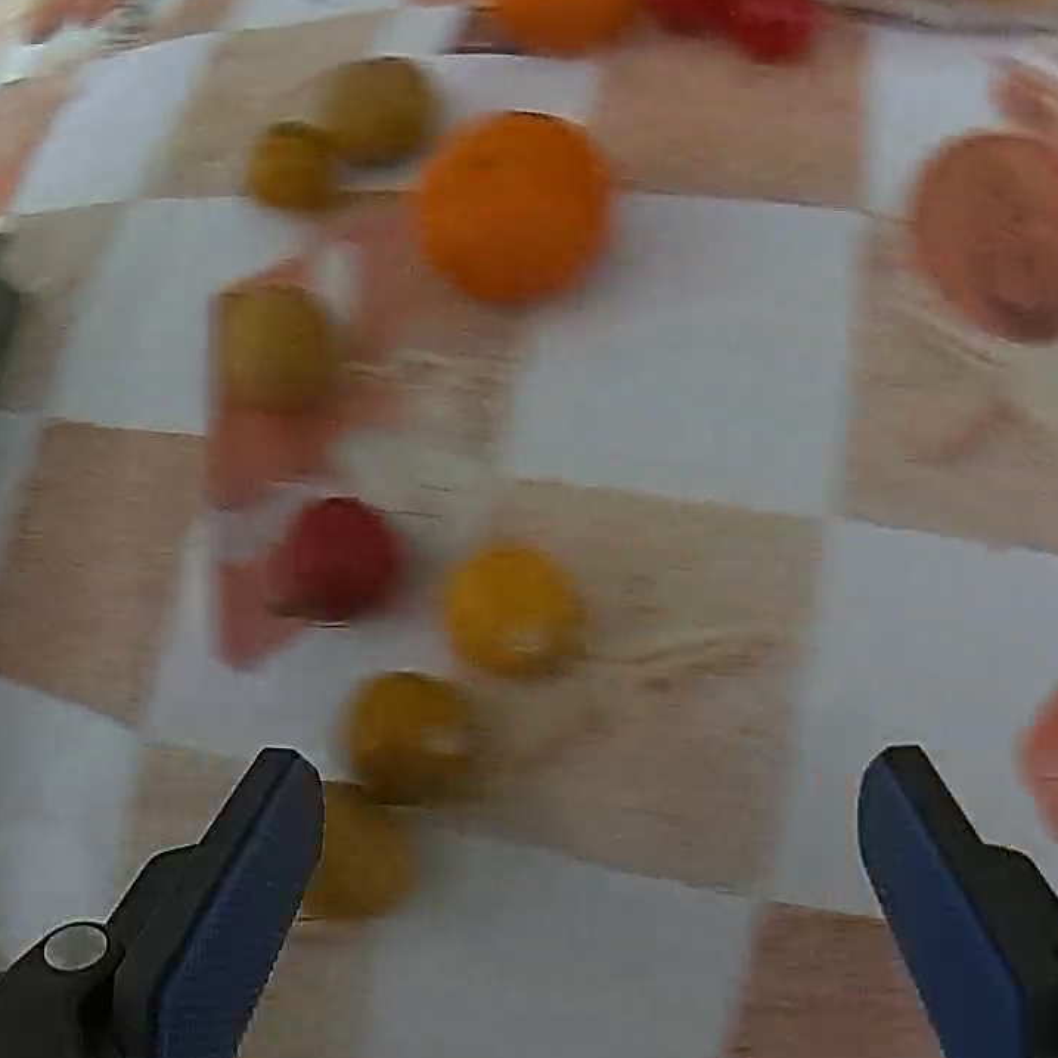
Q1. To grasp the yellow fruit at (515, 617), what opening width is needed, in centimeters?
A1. 2.3

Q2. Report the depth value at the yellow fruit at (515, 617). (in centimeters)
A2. 14.7

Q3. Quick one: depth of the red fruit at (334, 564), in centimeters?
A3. 15.6

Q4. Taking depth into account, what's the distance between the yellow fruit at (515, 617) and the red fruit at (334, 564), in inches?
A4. 1.4

